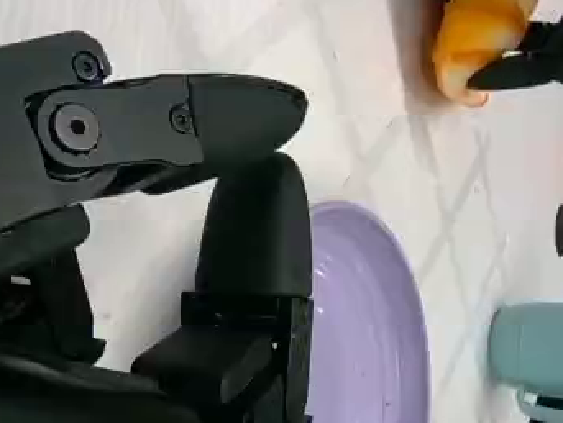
What's the distance between the spot at pixel (463, 56) and the spot at pixel (534, 41) (inches)?
Around 1.5 in.

What distance is the spot at pixel (402, 404) from the camera at (inches)?
Somewhere near 14.2 in.

Would you say the spot at pixel (489, 74) sits under 8.6 in away from the camera?
No.

What is the distance between the camera and the spot at pixel (534, 41) (inches)?
Roughly 15.8 in from the viewpoint.

How far off is the spot at pixel (463, 56) from whoever took this picture (inches)?
16.0 in or so.

